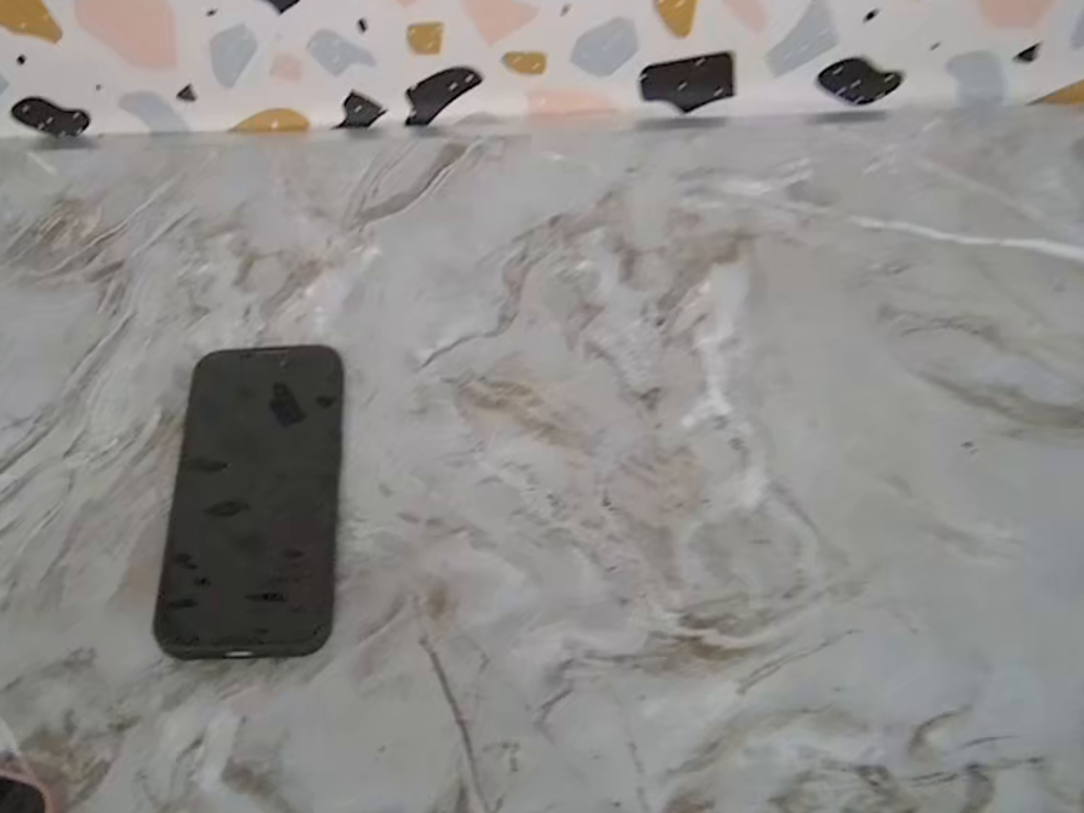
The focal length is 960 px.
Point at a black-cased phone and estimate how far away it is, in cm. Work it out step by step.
Position in the image: (250, 504)
Endpoints: (171, 498), (339, 508)
Size in the image = √((339 - 171)² + (508 - 498)²) = 168 px
True size ≈ 7.5 cm
Distance from the camera = focal length × true size / size in the image = 960 × 7.5 / 168 = 42.9 cm
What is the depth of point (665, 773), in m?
0.356
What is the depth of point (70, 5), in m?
0.558
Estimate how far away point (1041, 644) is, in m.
0.373
